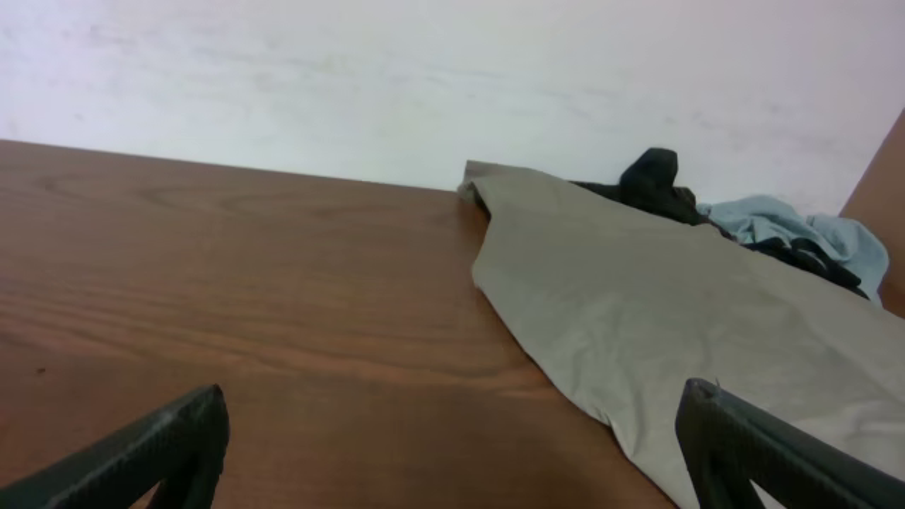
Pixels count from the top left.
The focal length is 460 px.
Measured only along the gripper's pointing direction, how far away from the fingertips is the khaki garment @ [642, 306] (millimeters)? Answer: 248
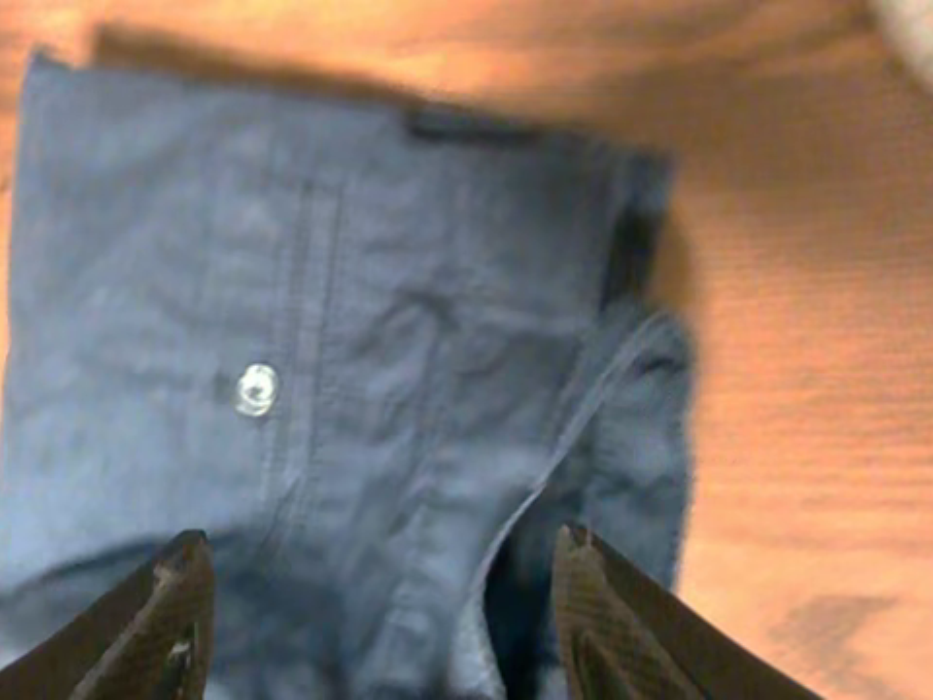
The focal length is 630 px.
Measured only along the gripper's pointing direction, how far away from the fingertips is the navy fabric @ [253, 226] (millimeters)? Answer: 165
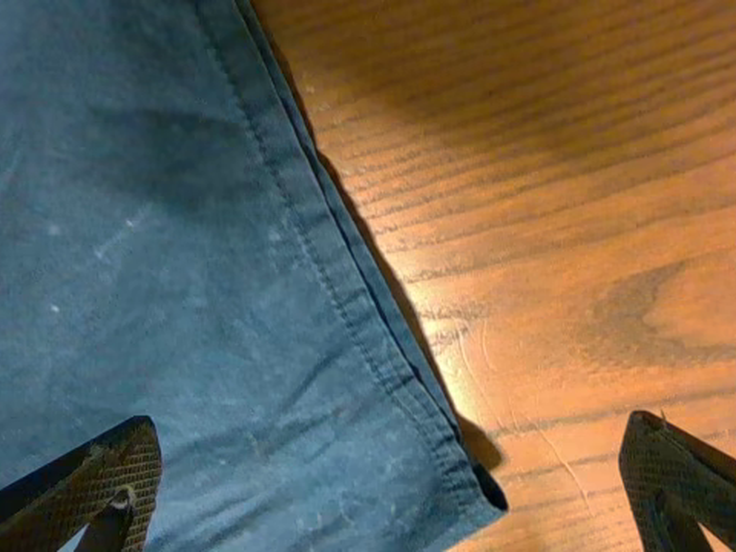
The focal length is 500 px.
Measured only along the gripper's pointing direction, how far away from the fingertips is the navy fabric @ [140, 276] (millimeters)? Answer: 78
